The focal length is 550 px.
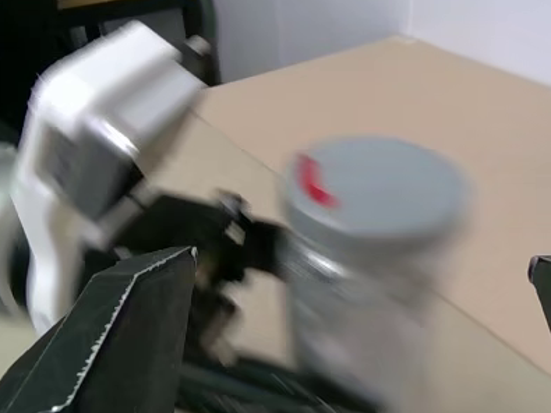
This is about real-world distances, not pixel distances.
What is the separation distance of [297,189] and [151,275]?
0.255 feet

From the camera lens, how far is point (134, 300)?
0.247ft

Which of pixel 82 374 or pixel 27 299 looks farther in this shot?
pixel 27 299

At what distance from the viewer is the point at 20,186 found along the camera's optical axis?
168mm

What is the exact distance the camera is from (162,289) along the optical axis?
0.086 meters

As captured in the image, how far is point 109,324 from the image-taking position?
0.069 meters

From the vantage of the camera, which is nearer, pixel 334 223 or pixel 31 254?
pixel 334 223

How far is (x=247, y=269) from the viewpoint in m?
0.226

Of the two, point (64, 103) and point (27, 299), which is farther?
point (27, 299)

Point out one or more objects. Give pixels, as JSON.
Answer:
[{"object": "lid", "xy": [375, 182]}]

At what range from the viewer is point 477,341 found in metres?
0.332

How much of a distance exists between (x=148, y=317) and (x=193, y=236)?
0.395 ft

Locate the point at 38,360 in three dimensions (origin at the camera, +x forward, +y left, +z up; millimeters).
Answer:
(66, 27, -18)

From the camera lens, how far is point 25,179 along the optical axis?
0.164 m

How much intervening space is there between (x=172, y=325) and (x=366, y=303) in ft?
0.245

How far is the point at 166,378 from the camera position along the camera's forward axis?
8.6 centimetres

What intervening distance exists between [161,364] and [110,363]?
1.7 centimetres

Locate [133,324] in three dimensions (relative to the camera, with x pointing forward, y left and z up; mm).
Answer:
(73, 19, -15)
